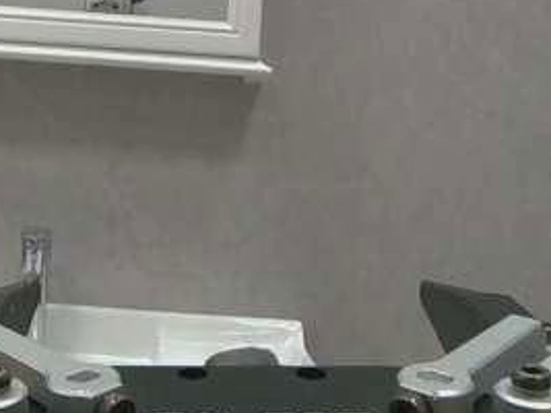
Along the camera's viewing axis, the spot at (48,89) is 1.20 metres out.
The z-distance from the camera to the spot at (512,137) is 1.29 metres.
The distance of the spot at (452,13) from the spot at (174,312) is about 0.63 metres.
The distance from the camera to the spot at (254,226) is 1.26 metres.
